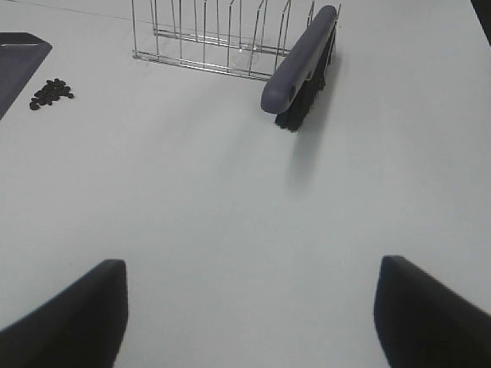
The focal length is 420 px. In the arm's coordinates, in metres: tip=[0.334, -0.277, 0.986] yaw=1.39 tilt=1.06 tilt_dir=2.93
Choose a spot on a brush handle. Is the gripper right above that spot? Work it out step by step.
Brush handle: at (296, 69)
Spot straight below the gripper: below the image
Error right in the image ≈ 0.061 m
Error up in the image ≈ 0.308 m
Image right, in the arm's axes = (cos(yaw), sin(yaw)) = (cos(1.39), sin(1.39)) = (0.180, 0.984)
Image up, in the arm's axes = (-sin(yaw), cos(yaw)) = (-0.984, 0.180)
Move = error right · image right + error up · image up = 0.061 · (0.180, 0.984) + 0.308 · (-0.984, 0.180) = (-0.292, 0.115) m
Target = tip + move = (0.334, -0.277) + (-0.292, 0.115) = (0.042, -0.162) m
Distance to move = √((-0.292)² + 0.115²) = 0.314 m
Lined up (within 0.02 m)? 0.314 ≥ 0.02, so no
